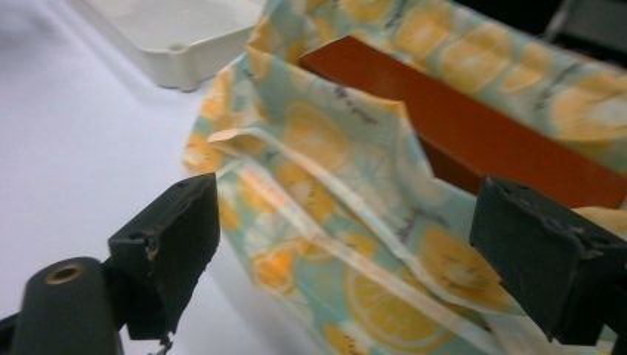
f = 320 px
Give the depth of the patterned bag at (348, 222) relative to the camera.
0.170 meters.
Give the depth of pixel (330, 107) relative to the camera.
0.161 meters.
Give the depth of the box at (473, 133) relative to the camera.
0.164 meters.
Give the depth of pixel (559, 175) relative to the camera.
0.146 meters.
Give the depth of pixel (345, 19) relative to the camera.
0.285 meters.
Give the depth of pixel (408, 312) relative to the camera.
0.140 meters.
